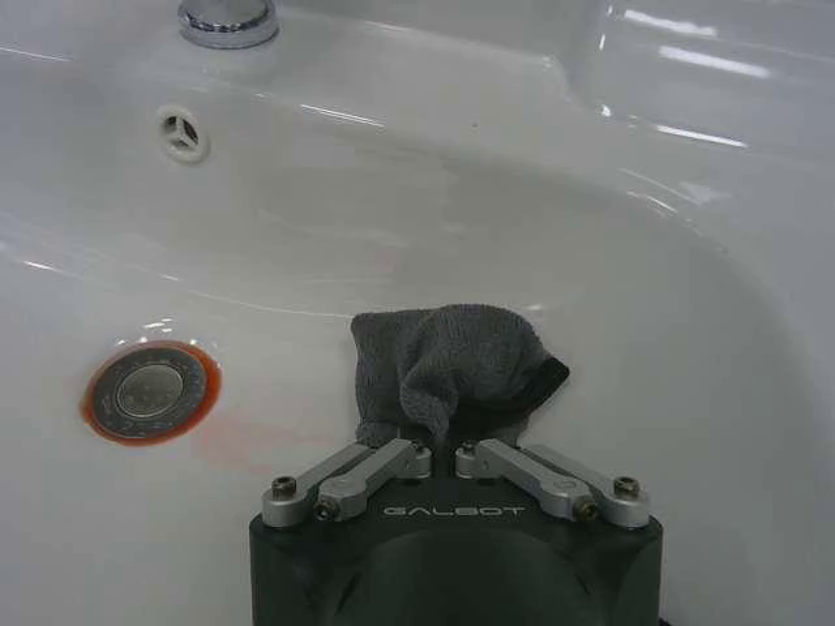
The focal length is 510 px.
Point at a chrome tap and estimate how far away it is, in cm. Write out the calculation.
Position in the image: (213, 22)
Opposite edges: (182, 24), (277, 24)
Size in the image = 277 − 182 = 95 px
Physical size ≈ 4.8 cm
Distance = focal length × physical size ÷ size in the image = 510 × 4.8 ÷ 95 = 25.8 cm
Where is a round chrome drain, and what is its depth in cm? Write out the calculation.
Position in the image: (149, 391)
Opposite edges: (93, 393), (205, 393)
Size in the image = 205 − 93 = 112 px
Physical size ≈ 6.0 cm
Distance = focal length × physical size ÷ size in the image = 510 × 6.0 ÷ 112 = 27.3 cm
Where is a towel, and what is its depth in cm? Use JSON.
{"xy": [427, 385], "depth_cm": 18.4}
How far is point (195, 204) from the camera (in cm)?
28.0
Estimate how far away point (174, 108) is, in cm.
24.6
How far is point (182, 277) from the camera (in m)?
0.30
